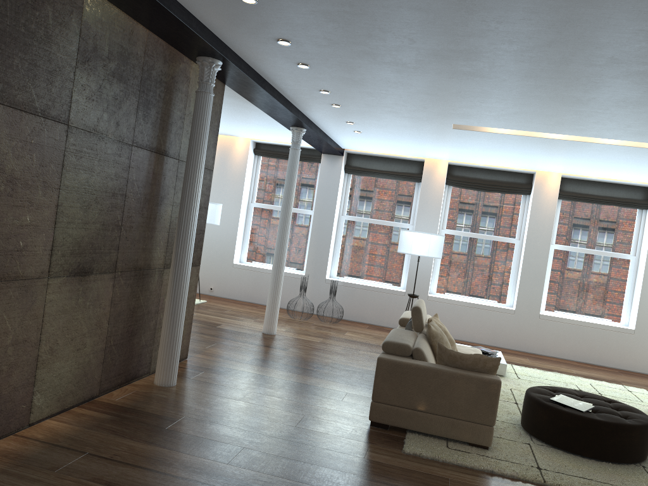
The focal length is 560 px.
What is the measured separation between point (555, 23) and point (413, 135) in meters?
4.26

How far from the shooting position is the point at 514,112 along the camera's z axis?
5.62 meters

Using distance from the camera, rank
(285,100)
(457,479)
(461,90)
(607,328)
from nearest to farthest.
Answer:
(457,479)
(461,90)
(285,100)
(607,328)

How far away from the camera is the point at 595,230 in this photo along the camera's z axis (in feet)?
31.0

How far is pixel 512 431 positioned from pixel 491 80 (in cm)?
307

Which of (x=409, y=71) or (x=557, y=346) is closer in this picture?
(x=409, y=71)

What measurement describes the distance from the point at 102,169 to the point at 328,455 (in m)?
2.61

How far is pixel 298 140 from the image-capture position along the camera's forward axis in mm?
7758

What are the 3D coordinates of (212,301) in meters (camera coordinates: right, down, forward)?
(-1.97, 1.04, 9.95)

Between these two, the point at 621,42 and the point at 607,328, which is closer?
the point at 621,42

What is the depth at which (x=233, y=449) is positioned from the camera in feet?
12.5

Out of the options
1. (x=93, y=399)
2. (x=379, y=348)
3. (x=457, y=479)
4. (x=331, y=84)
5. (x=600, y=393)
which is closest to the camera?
(x=457, y=479)

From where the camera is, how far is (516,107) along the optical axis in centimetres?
544

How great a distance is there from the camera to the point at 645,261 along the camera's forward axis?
895cm

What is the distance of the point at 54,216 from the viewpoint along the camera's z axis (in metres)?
3.65

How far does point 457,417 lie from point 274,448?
152 cm

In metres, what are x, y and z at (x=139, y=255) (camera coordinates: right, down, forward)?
(-1.55, 0.10, 4.72)

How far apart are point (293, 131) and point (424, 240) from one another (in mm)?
2563

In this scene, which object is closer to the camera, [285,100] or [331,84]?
[331,84]

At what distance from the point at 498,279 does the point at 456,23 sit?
22.5ft

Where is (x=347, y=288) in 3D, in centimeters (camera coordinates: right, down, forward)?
(41, 82, 1001)

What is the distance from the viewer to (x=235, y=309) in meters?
9.49

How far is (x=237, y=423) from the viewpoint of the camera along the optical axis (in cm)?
431
